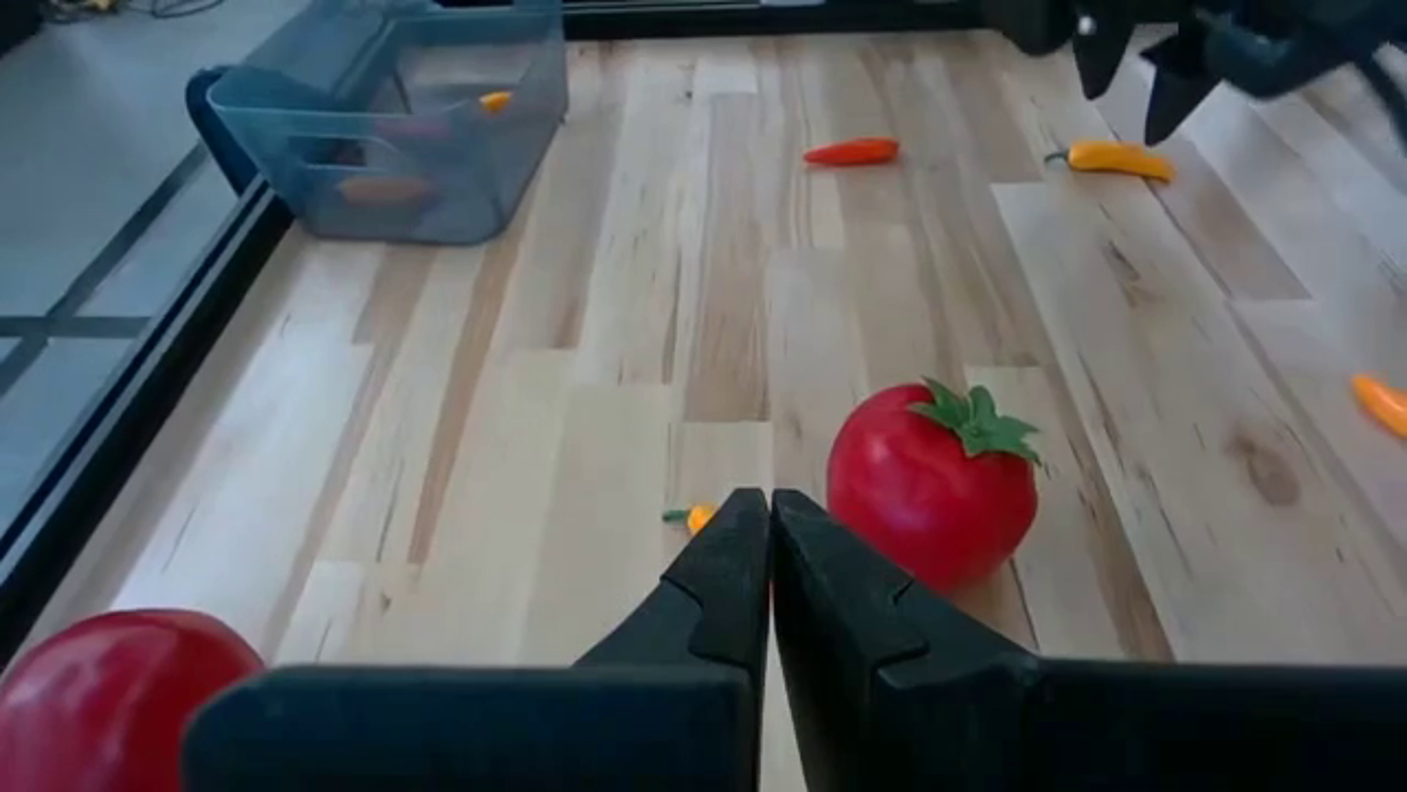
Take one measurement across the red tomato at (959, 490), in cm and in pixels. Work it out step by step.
Actual size ≈ 6.6 cm
Opposite edges: (854, 411), (1023, 538)
Size in the image = sqrt((1023 - 854)^2 + (538 - 411)^2) = 211 px
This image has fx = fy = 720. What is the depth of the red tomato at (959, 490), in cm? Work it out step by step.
Distance from the camera = focal length * actual size / size in the image = 720 * 6.6 / 211 = 22.5 cm
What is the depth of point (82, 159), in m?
2.15
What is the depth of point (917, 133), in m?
0.45
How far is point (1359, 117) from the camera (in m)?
0.43
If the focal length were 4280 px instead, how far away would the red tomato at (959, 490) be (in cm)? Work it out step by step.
Distance from the camera = focal length * actual size / size in the image = 4280 * 6.6 / 211 = 133.9 cm
